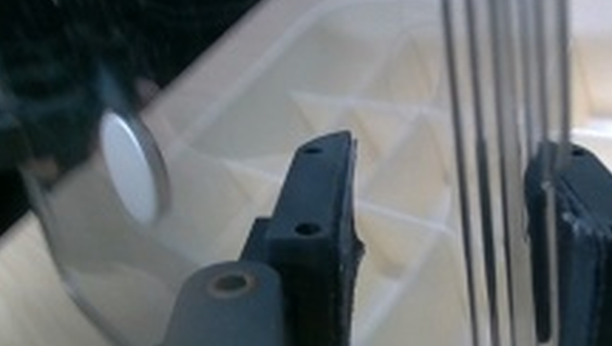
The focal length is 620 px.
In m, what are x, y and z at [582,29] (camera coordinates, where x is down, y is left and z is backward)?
(-0.070, -0.135, -0.284)

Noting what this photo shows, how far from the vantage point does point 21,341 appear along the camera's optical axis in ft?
1.503

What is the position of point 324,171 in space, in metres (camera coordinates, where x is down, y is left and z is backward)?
(0.000, -0.003, -0.092)

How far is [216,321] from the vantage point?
0.208ft

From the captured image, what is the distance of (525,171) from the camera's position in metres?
0.083

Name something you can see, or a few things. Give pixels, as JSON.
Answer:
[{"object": "lid", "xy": [494, 21]}]

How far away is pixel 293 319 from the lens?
7.5 cm

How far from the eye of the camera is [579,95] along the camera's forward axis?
0.300 m

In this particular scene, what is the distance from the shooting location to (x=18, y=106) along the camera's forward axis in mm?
299

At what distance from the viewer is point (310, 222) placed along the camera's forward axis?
0.077 m

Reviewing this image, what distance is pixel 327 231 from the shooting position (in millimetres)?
75
